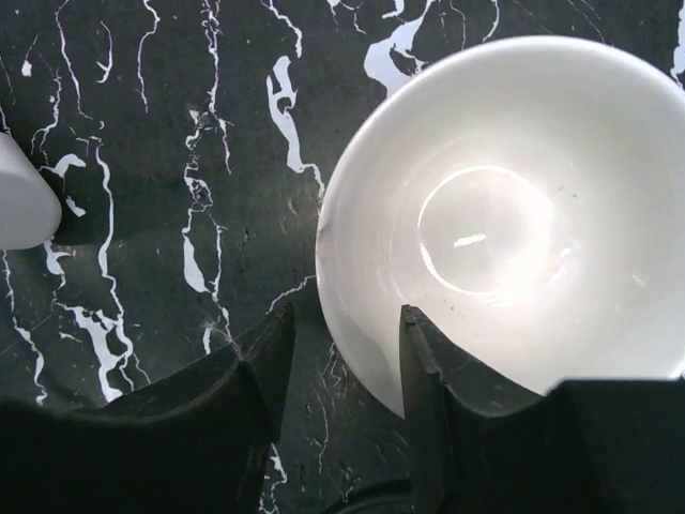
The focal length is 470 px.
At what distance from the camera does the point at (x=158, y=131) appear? 22.1 centimetres
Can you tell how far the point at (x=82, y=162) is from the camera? 22.6 centimetres
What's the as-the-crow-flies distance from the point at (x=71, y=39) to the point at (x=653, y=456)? 26.8 centimetres
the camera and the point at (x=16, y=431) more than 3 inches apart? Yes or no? no
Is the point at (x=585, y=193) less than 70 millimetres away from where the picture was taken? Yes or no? no
